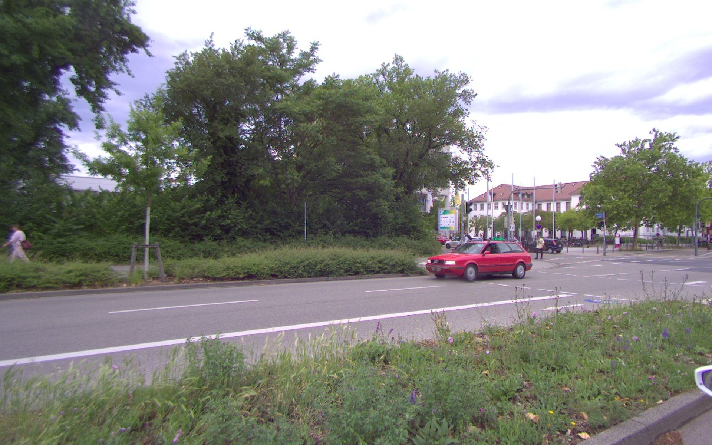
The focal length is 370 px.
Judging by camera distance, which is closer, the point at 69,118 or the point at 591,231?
the point at 69,118

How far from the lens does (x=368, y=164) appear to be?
25.3m

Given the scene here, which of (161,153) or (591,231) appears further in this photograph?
(591,231)

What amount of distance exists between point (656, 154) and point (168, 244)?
153ft

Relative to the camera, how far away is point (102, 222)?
53.6 feet

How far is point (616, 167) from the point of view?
43029 mm

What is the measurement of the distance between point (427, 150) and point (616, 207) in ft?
69.0

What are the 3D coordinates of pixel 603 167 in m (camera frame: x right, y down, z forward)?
(27.37, -6.24, 40.73)

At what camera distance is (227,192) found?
67.7ft

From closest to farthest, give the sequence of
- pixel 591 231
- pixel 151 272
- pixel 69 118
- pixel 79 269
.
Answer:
1. pixel 79 269
2. pixel 151 272
3. pixel 69 118
4. pixel 591 231

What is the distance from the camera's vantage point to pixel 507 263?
1369 centimetres

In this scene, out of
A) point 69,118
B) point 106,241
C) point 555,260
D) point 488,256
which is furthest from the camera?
point 69,118

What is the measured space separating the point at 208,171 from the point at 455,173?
21698 millimetres

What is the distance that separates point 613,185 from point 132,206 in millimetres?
43660

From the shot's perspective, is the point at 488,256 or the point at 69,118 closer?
the point at 488,256

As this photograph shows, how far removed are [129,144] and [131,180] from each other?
3.46ft

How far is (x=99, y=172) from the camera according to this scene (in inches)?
396

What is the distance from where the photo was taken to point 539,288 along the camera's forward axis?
33.2 ft

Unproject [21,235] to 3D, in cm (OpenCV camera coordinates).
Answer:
(-1206, 35, 1304)

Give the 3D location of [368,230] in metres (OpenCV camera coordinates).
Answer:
(0.61, 0.35, 23.16)

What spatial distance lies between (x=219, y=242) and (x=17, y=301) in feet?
32.7

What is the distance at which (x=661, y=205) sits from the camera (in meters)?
42.1

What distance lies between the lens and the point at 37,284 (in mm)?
9344
